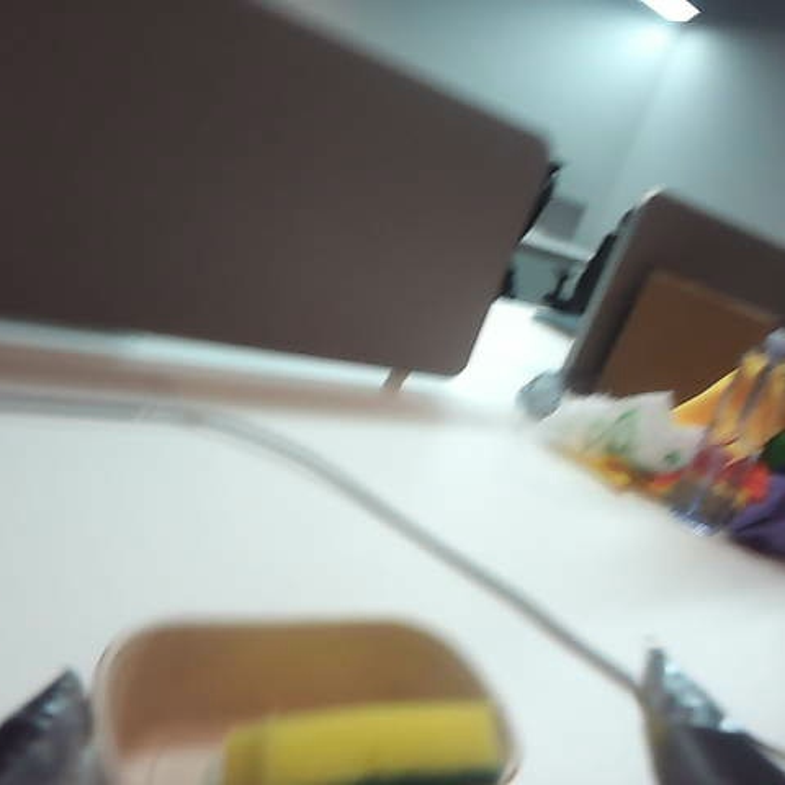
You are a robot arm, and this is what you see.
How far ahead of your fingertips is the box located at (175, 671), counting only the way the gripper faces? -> 16.2 centimeters
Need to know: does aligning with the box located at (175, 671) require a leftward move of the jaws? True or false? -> true
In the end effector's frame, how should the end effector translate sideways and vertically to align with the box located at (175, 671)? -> left 10.5 centimeters / down 18.6 centimeters
